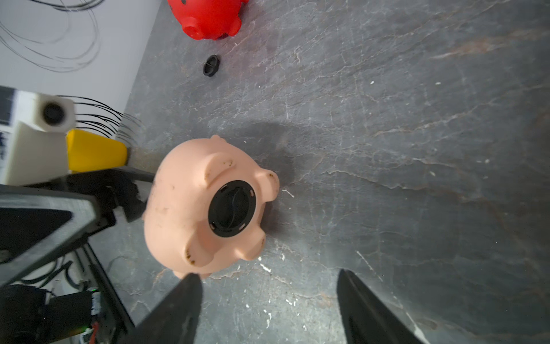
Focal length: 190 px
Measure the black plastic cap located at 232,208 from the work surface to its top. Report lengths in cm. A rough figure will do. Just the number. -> 8
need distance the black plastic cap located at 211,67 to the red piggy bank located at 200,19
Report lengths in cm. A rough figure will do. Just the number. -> 6
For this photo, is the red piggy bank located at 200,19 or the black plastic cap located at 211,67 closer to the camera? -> red piggy bank
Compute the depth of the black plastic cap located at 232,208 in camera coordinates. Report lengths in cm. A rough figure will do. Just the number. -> 15
